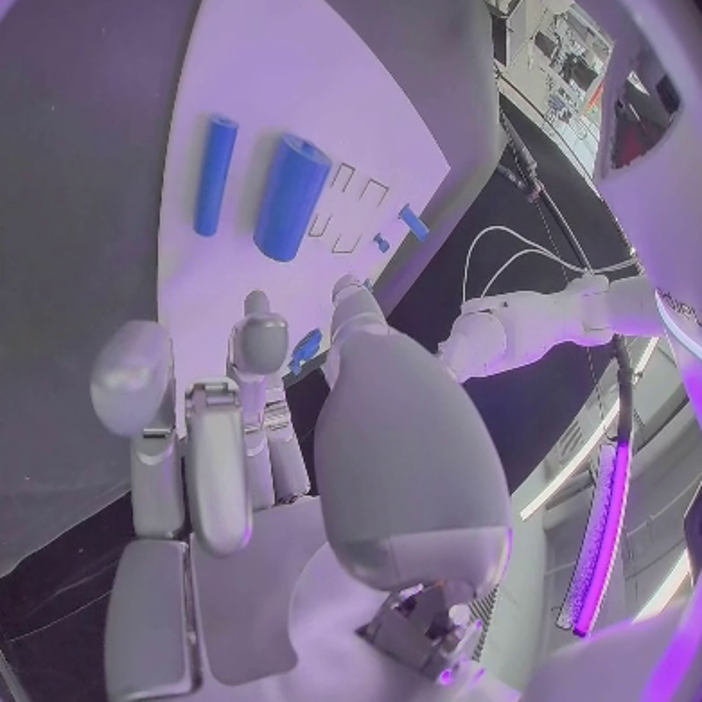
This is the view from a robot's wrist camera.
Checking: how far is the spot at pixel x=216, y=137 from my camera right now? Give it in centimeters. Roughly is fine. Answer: Approximately 8 cm.
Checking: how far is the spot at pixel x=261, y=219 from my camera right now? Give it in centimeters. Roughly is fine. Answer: Approximately 14 cm.
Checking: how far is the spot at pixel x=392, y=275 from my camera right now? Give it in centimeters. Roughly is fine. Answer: Approximately 53 cm.
